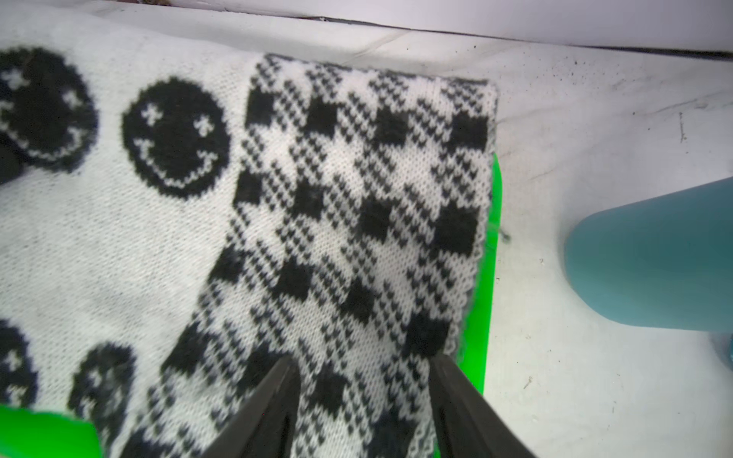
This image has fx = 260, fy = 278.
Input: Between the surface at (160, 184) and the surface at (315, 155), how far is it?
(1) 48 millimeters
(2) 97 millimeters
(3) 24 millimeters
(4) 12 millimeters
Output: 2
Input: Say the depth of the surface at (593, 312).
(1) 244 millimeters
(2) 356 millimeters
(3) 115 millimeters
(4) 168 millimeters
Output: 1
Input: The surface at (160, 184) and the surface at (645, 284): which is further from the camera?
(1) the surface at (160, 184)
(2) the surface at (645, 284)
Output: 2
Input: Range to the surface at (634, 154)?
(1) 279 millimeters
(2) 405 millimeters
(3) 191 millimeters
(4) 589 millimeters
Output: 1
